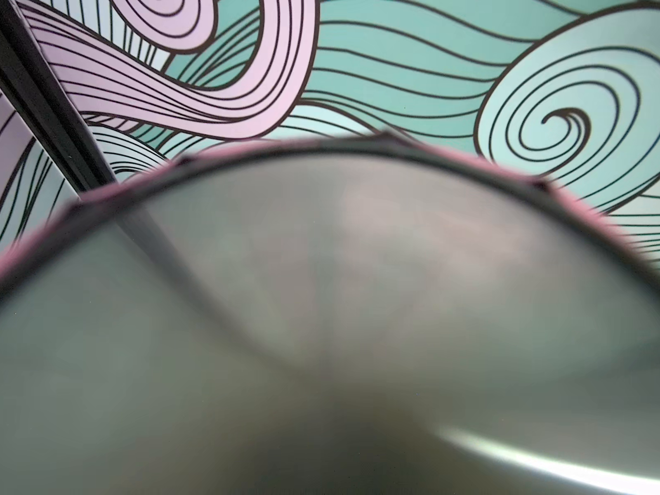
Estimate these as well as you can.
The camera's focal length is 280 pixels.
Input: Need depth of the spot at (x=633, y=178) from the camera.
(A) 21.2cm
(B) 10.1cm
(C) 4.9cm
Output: A
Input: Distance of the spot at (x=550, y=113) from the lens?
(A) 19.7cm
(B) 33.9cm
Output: A
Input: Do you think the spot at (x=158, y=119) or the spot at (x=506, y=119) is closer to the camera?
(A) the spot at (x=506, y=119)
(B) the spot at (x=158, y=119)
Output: A
